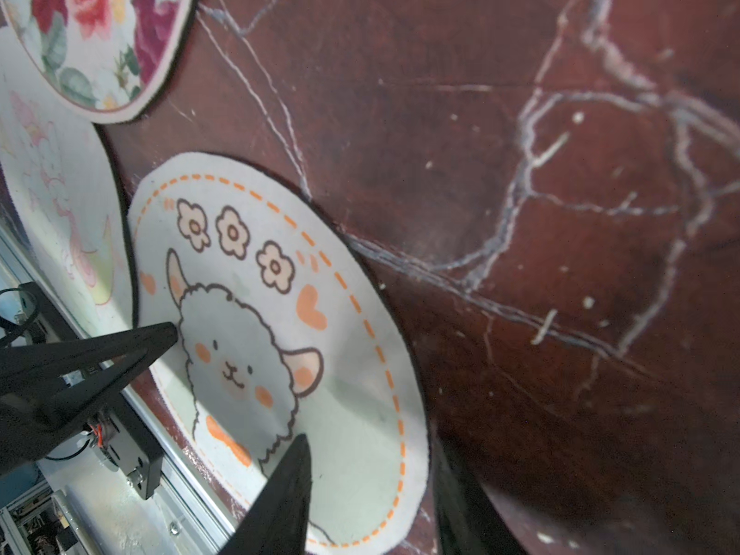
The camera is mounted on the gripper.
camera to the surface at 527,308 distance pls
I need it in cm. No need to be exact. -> Approx. 7 cm.
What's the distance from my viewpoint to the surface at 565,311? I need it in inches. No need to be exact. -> Approx. 3 in.
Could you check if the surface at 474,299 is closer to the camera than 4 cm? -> No.
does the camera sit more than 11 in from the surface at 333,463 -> No.
